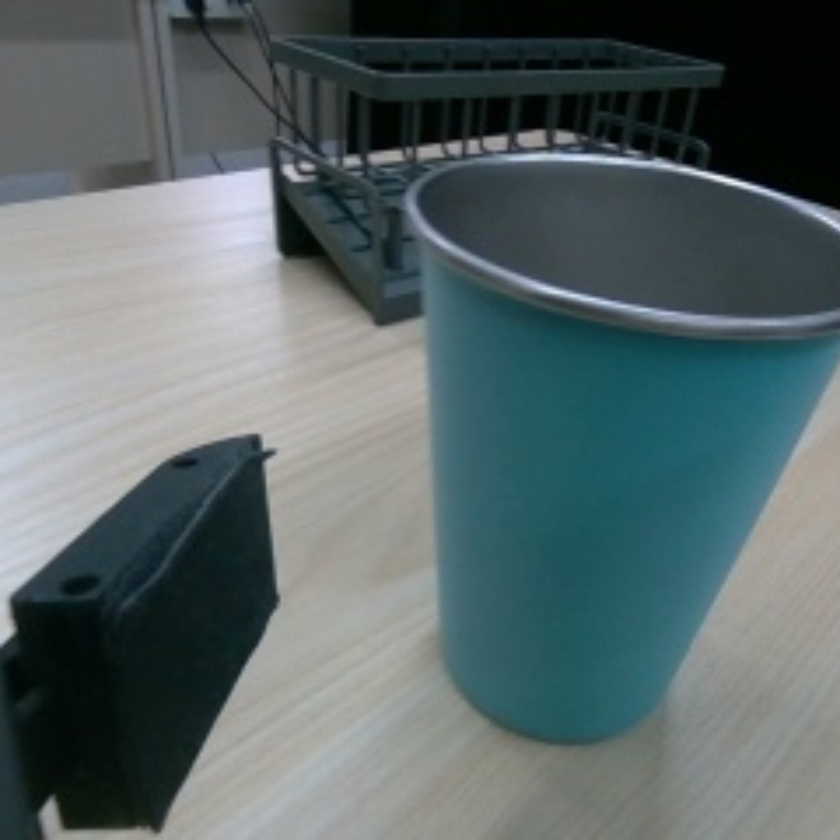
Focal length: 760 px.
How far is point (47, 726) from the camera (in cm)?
6.4
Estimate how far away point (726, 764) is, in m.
0.172
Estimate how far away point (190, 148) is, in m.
1.678
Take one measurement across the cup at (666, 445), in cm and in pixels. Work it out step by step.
Actual span ≈ 11.0 cm
Edges: (644, 162), (683, 654)
Apparent span = sqrt((683 - 644)^2 + (654 - 162)^2) = 494 px
